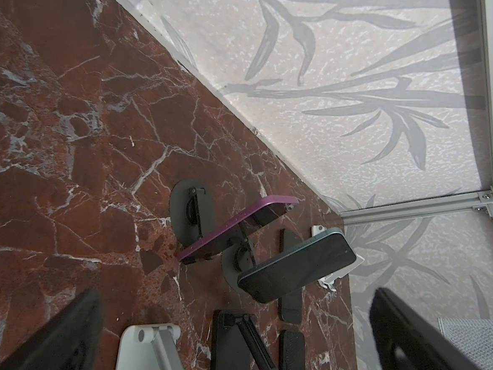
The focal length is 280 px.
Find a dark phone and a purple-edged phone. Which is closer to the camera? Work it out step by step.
Dark phone: at (324, 254), depth ≈ 35.0 cm
Purple-edged phone: at (262, 212), depth ≈ 28.9 cm
Compare the depths: 28.9 < 35.0
Closer: purple-edged phone
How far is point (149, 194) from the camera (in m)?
0.33
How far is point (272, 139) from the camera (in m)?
0.64
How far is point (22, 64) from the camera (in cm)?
26.0
